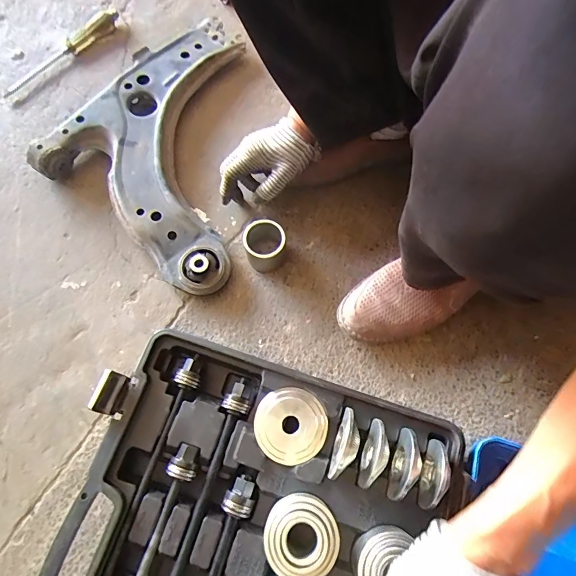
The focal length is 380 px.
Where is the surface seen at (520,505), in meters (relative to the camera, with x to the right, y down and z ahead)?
(0.182, 0.170, 0.300)

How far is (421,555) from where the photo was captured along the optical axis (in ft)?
1.090

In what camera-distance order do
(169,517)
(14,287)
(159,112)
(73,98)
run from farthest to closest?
1. (73,98)
2. (159,112)
3. (14,287)
4. (169,517)

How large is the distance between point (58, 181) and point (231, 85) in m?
0.327

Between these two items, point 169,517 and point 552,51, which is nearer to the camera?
point 552,51

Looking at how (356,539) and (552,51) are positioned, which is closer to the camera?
(552,51)

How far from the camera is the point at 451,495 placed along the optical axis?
0.418 metres

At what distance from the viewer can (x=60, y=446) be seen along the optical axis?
0.478 meters

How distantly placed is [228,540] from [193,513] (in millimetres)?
47

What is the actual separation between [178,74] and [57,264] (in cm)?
36.6

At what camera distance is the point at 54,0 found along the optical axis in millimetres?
733

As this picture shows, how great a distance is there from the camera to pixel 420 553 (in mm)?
333

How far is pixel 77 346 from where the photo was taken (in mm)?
522

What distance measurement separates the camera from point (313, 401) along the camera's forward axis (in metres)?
0.458

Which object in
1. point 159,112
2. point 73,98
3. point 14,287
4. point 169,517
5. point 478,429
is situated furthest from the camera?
point 73,98

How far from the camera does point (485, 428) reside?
0.491m

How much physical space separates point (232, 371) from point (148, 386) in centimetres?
10.3

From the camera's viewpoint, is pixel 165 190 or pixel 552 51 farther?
pixel 165 190

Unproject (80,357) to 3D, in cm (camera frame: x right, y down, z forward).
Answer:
(-28.1, 9.4, 51.8)

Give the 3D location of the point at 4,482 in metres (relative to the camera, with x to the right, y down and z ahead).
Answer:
(-0.342, 0.235, 0.461)

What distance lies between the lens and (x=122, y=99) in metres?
0.619

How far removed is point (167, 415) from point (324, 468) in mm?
194

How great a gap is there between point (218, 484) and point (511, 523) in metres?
0.293
